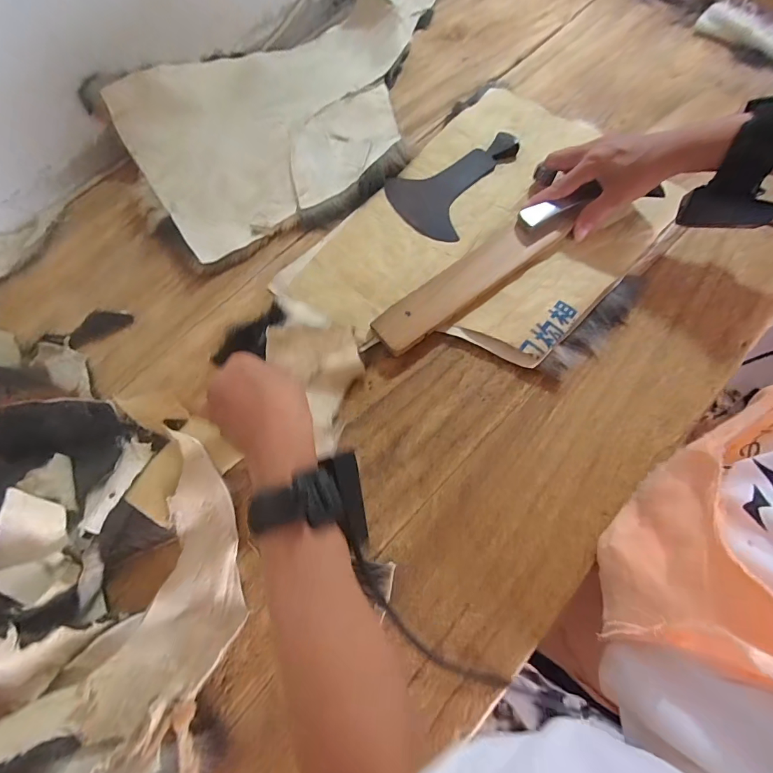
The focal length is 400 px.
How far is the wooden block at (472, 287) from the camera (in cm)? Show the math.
Opposite edges: (384, 346), (577, 208)
Physical size ≈ 24.0 cm
Size in the image = √((577 - 384)² + (346 - 208)²) = 237 px
Depth = focal length × physical size / size in the image = 400 × 24.0 / 237 = 40.5 cm
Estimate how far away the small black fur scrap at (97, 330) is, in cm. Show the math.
Opposite edges: (68, 345), (131, 314)
Physical size ≈ 7.7 cm
Size in the image = √((131 - 68)² + (345 - 314)²) = 70 px
Depth = focal length × physical size / size in the image = 400 × 7.7 / 70 = 44.0 cm
